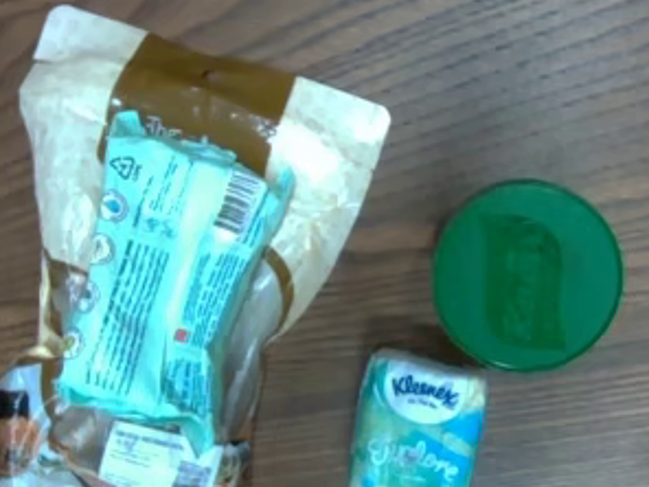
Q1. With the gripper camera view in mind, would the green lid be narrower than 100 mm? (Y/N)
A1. Y

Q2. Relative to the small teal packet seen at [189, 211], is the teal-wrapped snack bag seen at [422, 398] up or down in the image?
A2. down

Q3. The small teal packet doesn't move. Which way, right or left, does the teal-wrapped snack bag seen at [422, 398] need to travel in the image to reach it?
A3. left

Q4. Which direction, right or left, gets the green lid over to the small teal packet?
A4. left

